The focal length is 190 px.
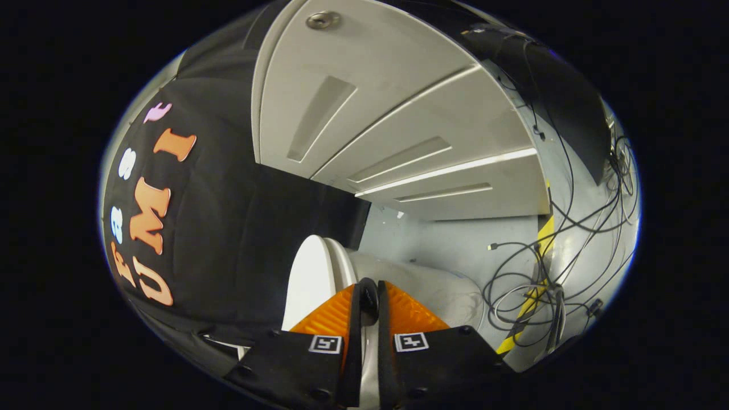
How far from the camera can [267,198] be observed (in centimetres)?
76.4

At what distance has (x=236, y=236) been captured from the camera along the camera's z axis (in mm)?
701

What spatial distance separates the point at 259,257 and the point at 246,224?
202 millimetres

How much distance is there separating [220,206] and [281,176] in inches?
13.32

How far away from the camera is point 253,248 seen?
760mm

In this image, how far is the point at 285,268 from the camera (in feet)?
2.87

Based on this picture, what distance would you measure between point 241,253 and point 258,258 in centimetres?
9.3

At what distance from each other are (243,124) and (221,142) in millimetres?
137

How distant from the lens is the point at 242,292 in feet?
2.41

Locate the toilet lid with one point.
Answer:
(310, 279)

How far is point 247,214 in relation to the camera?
72.2cm

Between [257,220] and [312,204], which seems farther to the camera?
[312,204]

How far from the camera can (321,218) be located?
952mm

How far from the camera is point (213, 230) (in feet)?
2.05

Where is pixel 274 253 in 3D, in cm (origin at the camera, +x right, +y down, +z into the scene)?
(-48.2, 23.7, 83.0)

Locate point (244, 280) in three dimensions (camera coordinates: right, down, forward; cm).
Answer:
(-65.2, 40.3, 74.1)
